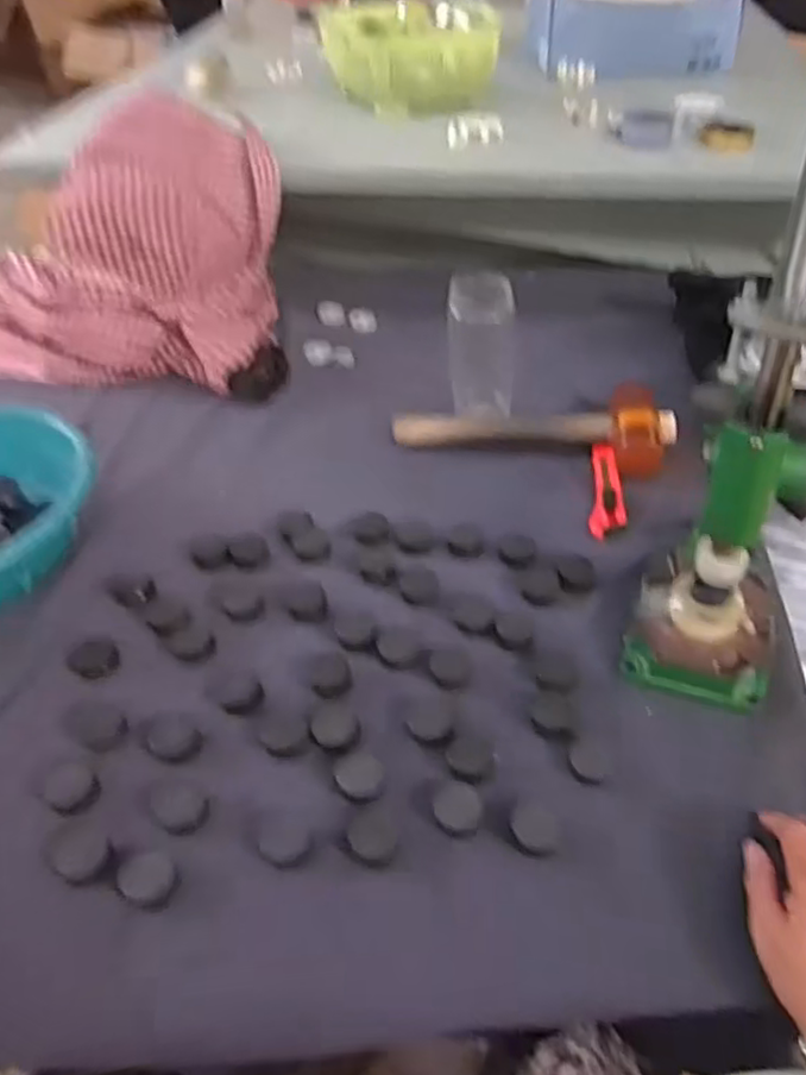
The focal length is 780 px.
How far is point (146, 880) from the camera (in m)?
0.486
